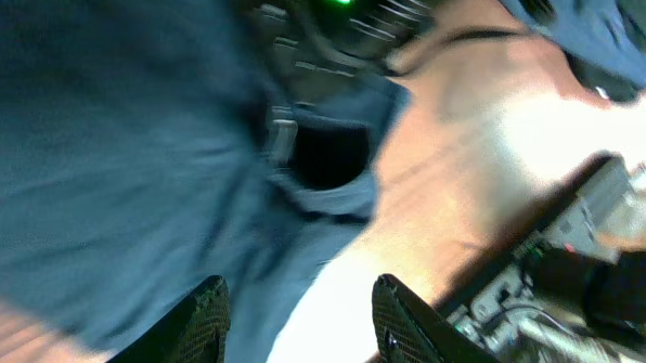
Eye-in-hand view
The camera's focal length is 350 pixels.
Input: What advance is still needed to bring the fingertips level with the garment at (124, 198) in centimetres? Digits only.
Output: 13.7
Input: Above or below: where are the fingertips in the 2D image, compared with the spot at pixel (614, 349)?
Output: above
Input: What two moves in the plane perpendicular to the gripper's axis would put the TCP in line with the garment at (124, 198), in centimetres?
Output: left by 12.3, down by 5.3
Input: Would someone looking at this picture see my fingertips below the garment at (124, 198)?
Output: yes
